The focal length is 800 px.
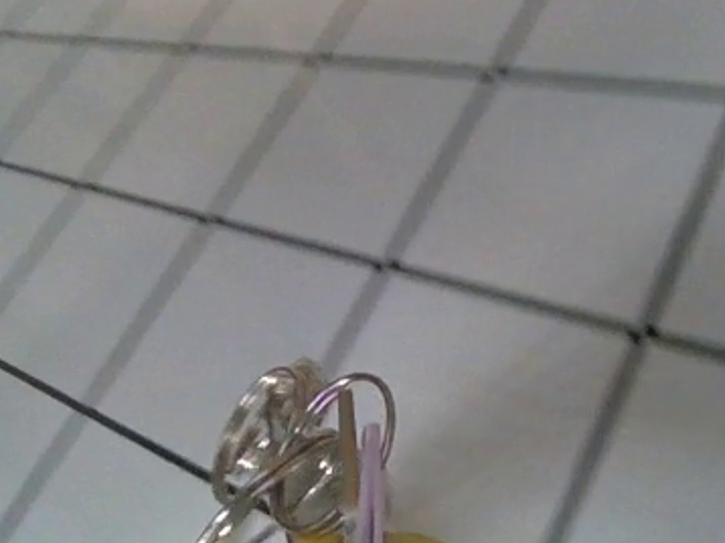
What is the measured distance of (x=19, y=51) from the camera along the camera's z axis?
21.42 inches

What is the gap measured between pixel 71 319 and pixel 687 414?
26.6 centimetres

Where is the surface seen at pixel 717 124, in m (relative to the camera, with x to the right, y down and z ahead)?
(0.125, -0.052, 0.284)

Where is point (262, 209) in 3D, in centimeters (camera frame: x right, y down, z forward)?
(-4.5, -2.7, 35.5)

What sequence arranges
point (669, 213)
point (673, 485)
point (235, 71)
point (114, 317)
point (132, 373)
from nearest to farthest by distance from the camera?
1. point (673, 485)
2. point (669, 213)
3. point (132, 373)
4. point (114, 317)
5. point (235, 71)

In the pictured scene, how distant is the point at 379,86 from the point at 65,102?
216mm

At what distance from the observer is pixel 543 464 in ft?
0.792

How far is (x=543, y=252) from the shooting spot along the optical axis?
0.931ft

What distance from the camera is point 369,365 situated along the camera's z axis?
11.27 inches

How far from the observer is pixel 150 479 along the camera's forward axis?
298 mm

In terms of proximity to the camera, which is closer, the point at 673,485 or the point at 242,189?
the point at 673,485

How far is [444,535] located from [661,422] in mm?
72

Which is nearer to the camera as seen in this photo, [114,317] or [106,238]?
[114,317]

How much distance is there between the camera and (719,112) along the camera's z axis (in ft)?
0.938

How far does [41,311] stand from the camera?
14.95 inches

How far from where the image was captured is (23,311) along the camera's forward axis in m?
0.386

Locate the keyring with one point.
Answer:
(292, 438)

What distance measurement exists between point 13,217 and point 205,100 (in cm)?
12.5
